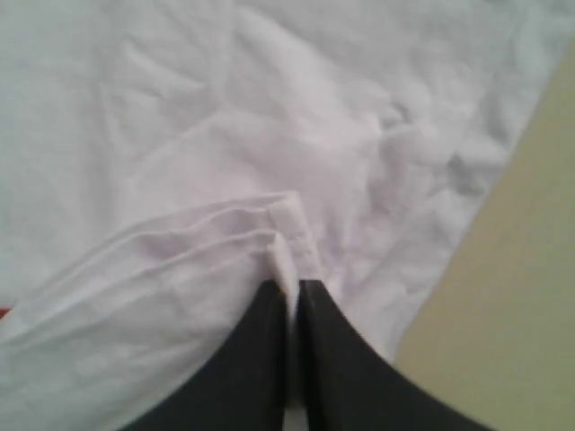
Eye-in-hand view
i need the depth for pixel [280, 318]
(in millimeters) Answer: 95 mm.
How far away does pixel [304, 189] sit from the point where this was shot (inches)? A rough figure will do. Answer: Roughly 6 in from the viewpoint.
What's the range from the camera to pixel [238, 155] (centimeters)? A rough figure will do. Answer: Maybe 16 cm.
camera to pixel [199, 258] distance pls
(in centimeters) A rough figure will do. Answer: 17 cm.
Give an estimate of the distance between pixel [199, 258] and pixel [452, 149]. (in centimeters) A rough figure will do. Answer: Looks like 10 cm.
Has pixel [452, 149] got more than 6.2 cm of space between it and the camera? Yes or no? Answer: yes
